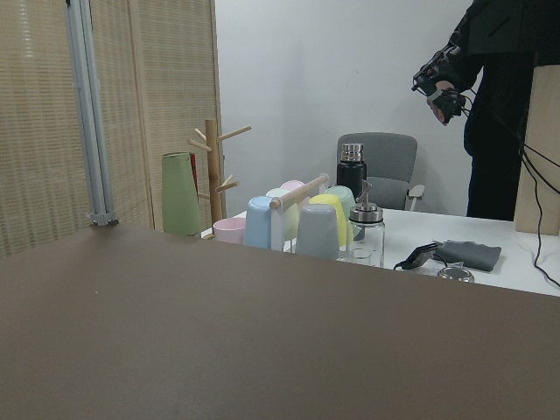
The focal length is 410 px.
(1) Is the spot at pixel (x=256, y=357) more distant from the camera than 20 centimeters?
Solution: Yes.
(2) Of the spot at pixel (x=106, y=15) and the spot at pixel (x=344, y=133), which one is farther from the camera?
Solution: The spot at pixel (x=344, y=133).
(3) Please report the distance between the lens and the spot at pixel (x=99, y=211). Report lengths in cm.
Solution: 74.2 centimeters.
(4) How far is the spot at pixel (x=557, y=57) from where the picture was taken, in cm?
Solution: 90.2 centimeters.
